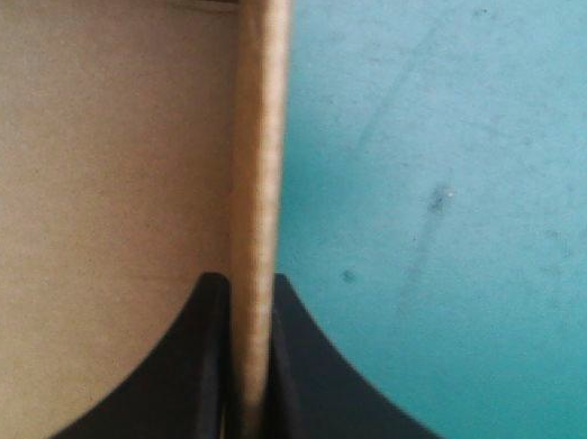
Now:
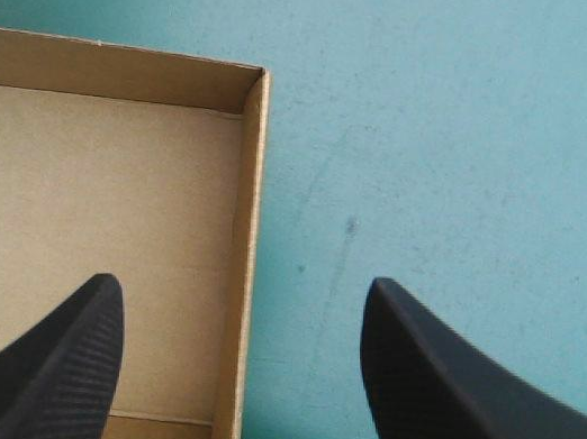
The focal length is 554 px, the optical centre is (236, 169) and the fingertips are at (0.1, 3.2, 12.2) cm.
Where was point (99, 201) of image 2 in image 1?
out of view
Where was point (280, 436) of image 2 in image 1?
out of view
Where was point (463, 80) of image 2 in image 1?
out of view
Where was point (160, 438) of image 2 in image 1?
out of view
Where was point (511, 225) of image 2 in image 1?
out of view
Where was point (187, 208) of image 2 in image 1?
[142, 182]
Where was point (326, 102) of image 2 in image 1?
out of view
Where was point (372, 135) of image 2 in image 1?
[487, 27]
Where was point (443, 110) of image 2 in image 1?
out of view
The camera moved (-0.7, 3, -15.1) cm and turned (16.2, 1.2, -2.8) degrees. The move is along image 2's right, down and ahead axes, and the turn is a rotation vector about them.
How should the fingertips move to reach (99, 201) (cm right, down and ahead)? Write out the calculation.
Match in image 1: out of view, so can't triangulate
Estimated depth: about 31.2 cm
Right of the camera = (x - centre x) * depth / focal length = (99 - 236) * 31.2 / 554 = -7.7 cm
Down from the camera = (y - centre y) * depth / focal length = (201 - 169) * 31.2 / 554 = 1.8 cm
From the fingertips = (right, down, depth) - fingertips = (-7.7, 1.8, 31.2) - (0.1, 3.2, 12.2) = (-7.8, -1.4, 19.0) cm
Between the fingers? no
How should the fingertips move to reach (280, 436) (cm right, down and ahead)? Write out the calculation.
Match in image 1: out of view, so can't triangulate
Estimated depth: about 31.1 cm
Right of the camera = (x - centre x) * depth / focal length = (280 - 236) * 31.1 / 554 = 2.5 cm
Down from the camera = (y - centre y) * depth / focal length = (436 - 169) * 31.1 / 554 = 15.0 cm
From the fingertips = (right, down, depth) - fingertips = (2.5, 15.0, 31.1) - (0.1, 3.2, 12.2) = (2.4, 11.8, 18.9) cm
Between the fingers? no
